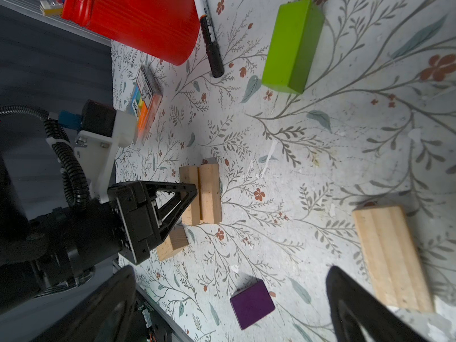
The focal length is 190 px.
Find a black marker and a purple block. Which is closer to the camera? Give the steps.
Black marker: pixel (210, 38), depth ≈ 25.4 cm
Purple block: pixel (252, 303), depth ≈ 20.7 cm
Comparison: 20.7 < 25.4
Closer: purple block
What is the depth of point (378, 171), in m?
0.141
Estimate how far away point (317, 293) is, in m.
0.174
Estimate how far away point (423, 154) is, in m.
0.124
